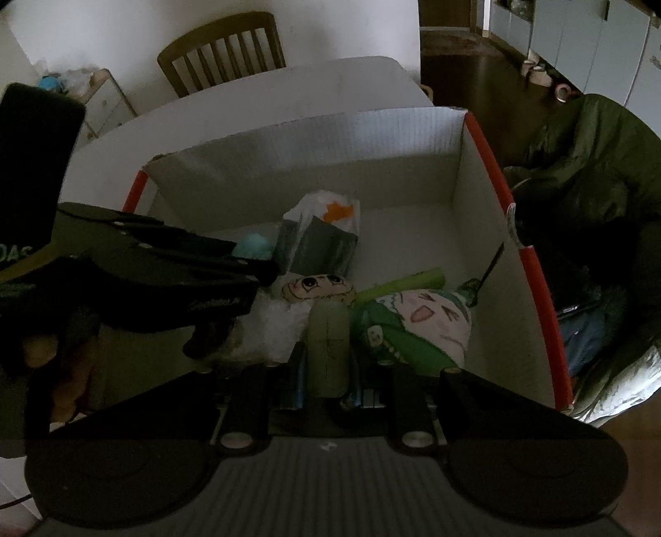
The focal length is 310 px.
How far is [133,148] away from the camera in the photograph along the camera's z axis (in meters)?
0.422

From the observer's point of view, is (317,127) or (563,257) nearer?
(317,127)

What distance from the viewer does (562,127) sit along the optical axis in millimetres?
413

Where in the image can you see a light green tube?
(405, 283)

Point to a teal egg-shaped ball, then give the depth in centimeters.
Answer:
(253, 247), 21.2 centimeters

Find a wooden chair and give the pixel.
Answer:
(222, 53)

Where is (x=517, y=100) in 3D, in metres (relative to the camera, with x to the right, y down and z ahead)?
(1.088, -1.107, 1.375)

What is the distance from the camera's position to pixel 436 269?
0.237 m

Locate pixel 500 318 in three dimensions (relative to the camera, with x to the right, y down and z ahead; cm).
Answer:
(11.1, 2.3, 18.8)

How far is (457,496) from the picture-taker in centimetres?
3.9

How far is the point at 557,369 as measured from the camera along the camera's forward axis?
11.6cm

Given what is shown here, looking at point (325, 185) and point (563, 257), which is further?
point (563, 257)

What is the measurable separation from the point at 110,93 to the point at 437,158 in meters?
1.309

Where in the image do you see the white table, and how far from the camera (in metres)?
[290,91], 0.404 metres

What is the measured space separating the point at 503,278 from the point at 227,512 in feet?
0.627

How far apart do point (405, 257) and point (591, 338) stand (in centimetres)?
35.8

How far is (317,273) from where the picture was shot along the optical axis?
0.232 meters

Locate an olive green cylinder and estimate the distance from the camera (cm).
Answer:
[328,347], 12.2 cm

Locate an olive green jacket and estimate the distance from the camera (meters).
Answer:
(586, 164), 0.392 meters

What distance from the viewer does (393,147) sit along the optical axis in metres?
0.220

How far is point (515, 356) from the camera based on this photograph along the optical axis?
163 mm

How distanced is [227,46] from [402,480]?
1.200m

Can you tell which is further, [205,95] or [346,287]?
[205,95]
